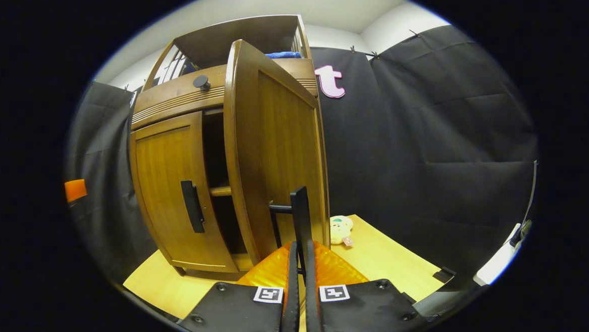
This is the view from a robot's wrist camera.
Say the depth of the plush toy near 341,229. In millimetres, please.
686

i need the depth for the surface at 392,185
In millimetres, please.
1024

Camera distance of the surface at 384,271, in millimetres?
385

Which sits further from the lens, the surface at 169,216 or the surface at 330,272?
surface at 169,216

i need the depth for the surface at 372,62
In millimetres, please.
1026

What depth would a depth sensor at the camera report for the surface at 168,178, in millimetres?
320

Quick check: how far is the plush toy near 341,229 from the surface at 384,271, in millimetres?
328

Depth estimate for the surface at 380,168, please. In millimetres, please.
1033

